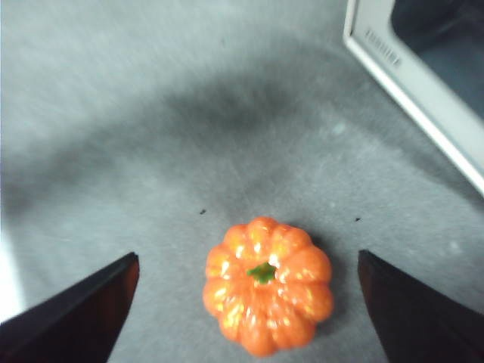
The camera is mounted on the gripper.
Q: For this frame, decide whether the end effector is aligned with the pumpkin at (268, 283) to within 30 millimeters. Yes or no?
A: no
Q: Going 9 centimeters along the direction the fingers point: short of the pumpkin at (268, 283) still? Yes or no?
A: no
